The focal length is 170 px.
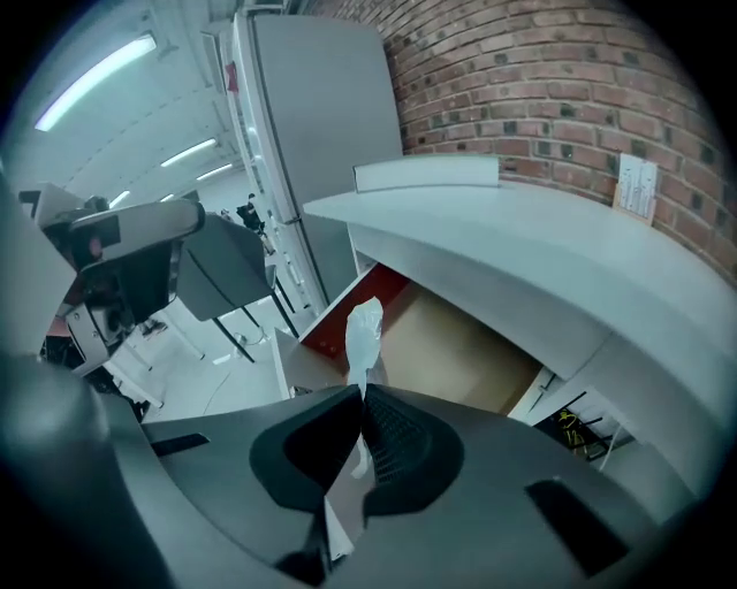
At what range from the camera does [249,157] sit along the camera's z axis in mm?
676

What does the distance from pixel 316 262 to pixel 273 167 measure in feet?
1.157

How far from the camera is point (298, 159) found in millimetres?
442

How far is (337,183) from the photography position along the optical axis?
0.541 meters

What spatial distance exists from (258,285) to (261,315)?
1150mm

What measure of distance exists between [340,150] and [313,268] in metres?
0.435

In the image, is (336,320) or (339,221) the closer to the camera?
(336,320)

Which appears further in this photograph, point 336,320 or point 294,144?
point 294,144

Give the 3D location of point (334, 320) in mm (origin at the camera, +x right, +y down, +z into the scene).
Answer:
(-54, 39, 291)

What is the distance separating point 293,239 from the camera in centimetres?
55.3

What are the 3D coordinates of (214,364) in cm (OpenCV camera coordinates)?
(-146.4, 64.6, 131.1)

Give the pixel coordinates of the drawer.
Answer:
(461,346)

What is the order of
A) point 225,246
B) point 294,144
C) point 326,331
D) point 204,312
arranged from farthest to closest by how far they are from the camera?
point 204,312, point 225,246, point 294,144, point 326,331

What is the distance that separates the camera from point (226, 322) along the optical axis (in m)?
1.593

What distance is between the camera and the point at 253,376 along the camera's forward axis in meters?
1.184

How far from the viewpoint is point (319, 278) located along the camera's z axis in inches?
26.22

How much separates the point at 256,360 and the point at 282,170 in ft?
4.624

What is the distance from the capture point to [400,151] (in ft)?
1.946
